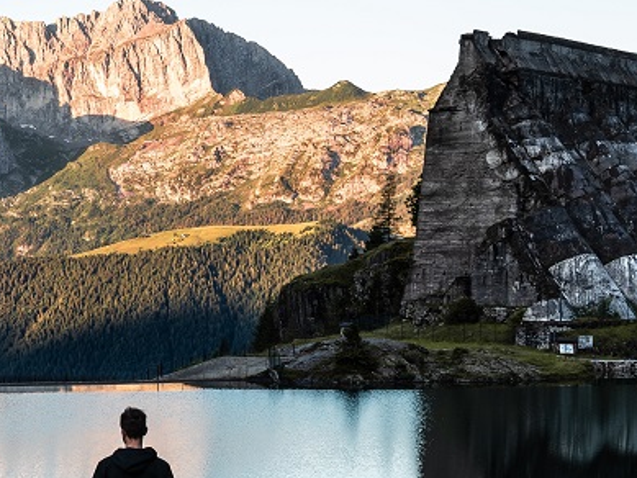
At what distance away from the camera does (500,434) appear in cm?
5910

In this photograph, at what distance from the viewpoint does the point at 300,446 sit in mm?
55635

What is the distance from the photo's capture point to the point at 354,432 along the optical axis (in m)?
61.9

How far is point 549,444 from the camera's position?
53886mm

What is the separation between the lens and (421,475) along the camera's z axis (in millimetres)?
44084

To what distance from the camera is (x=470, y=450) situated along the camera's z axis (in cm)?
5168

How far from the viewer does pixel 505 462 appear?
47.4m

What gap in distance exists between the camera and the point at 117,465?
14742 mm

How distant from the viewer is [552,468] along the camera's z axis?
4479cm
